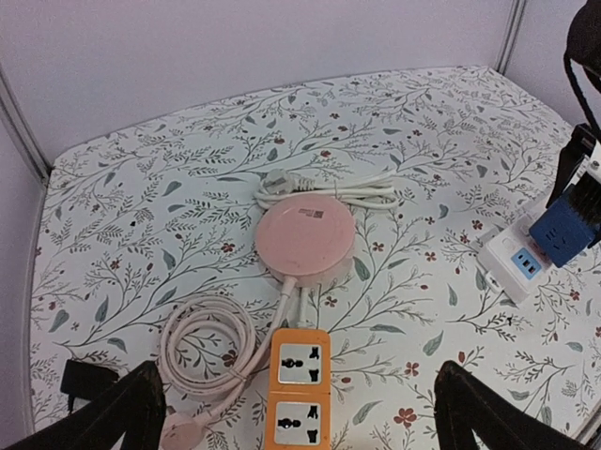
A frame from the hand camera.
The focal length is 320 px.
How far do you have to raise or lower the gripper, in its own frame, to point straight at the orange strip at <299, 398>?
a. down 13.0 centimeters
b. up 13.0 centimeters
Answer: a. down 13.0 centimeters
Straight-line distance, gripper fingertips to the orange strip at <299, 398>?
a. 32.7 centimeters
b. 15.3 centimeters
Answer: b. 15.3 centimeters
